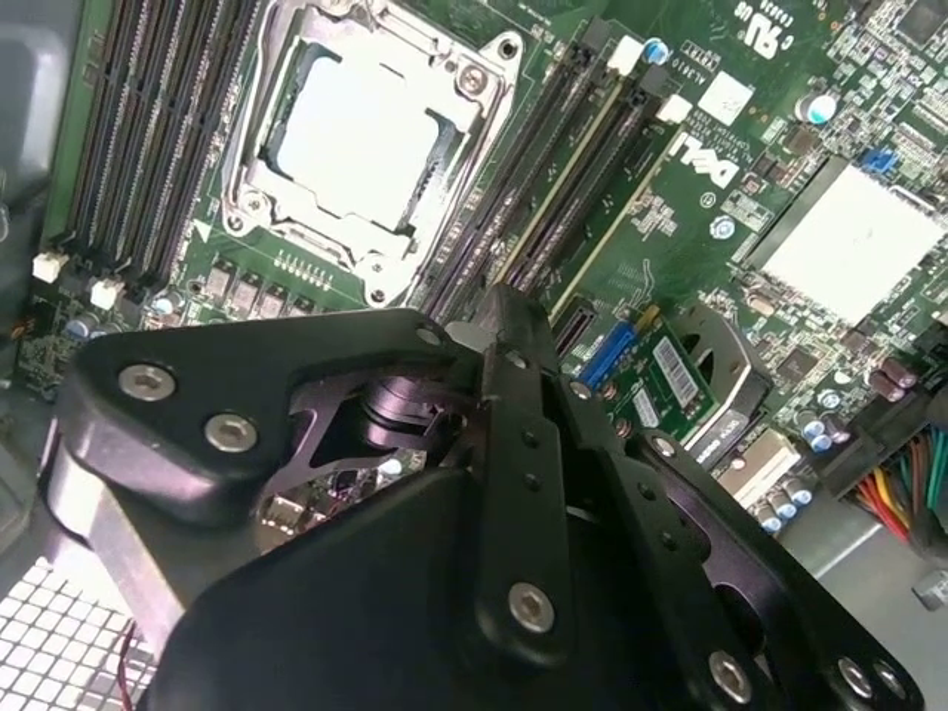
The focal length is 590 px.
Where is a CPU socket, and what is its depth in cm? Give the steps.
Location: (371, 122)
Edges: (241, 110), (472, 177)
Size in pixels = √((472 − 241)² + (177 − 110)²) = 241 px
Actual size ≈ 7.7 cm
Depth = focal length × actual size / size in pixels = 590 × 7.7 / 241 = 18.9 cm
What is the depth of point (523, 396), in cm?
11.8
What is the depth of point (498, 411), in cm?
10.1
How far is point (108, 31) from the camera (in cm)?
17.8
